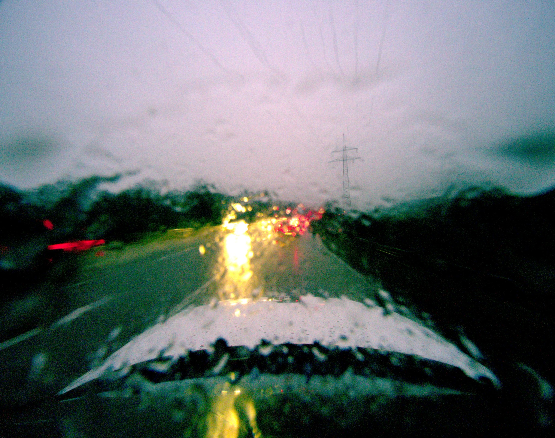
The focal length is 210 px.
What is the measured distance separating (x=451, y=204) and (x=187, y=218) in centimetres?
2092

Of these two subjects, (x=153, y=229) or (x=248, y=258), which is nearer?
(x=248, y=258)

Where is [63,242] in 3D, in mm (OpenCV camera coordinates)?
(-6342, 714, 6056)

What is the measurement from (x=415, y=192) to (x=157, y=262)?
12.8 metres

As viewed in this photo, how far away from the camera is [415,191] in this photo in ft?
37.3

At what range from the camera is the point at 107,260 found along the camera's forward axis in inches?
291

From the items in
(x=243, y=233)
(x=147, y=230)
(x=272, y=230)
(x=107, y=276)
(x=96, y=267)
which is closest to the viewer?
(x=107, y=276)

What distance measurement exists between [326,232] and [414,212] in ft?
23.6

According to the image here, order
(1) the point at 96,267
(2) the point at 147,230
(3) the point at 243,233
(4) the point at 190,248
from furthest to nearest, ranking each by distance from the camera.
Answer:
(3) the point at 243,233 > (2) the point at 147,230 > (4) the point at 190,248 > (1) the point at 96,267

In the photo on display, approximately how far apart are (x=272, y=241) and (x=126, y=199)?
31.8 m

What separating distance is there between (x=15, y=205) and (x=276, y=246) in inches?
1399

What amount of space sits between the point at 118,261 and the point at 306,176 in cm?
1589

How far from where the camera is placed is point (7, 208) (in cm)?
2501

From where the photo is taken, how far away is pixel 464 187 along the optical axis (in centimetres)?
927

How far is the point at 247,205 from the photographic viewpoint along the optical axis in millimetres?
55323

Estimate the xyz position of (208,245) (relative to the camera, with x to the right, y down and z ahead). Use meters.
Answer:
(-4.47, 1.64, 12.63)

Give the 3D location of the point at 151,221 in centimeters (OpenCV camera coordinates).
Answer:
(-993, 24, 1592)

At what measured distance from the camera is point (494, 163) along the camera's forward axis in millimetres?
9174

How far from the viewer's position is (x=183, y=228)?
2046 centimetres

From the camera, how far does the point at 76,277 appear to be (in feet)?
18.9

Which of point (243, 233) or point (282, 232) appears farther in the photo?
point (243, 233)

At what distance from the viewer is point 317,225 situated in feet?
66.5

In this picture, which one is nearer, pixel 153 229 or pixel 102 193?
pixel 153 229
